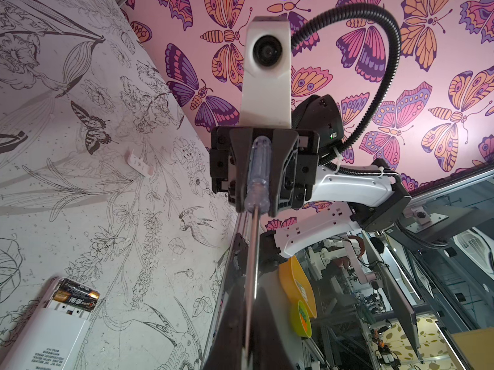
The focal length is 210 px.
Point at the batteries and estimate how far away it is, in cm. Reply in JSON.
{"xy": [74, 294], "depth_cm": 24.0}
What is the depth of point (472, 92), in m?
0.63
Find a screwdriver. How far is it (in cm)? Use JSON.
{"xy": [259, 166], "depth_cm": 13.6}
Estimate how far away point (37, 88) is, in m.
0.31
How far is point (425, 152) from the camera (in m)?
0.71
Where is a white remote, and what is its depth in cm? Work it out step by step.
Location: (49, 337)
Edges: (29, 318), (74, 346)
Size in the image = √((74 - 29)² + (346 - 318)²) = 53 px
Real size ≈ 5.1 cm
Depth = focal length · real size / size in the image = 210 · 5.1 / 53 = 20.2 cm
